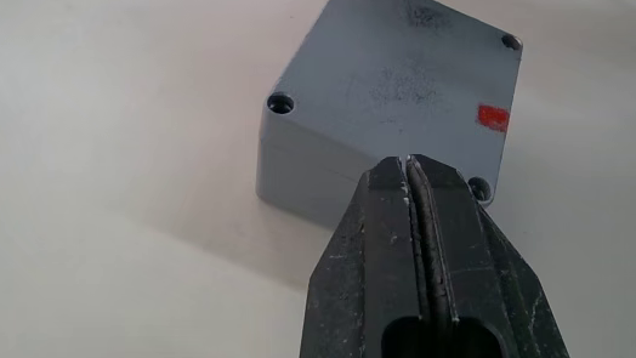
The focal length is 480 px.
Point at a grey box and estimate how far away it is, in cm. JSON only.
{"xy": [395, 73], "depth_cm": 14.7}
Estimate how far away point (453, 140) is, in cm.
13.8
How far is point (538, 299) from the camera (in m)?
0.063
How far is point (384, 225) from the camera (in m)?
0.069
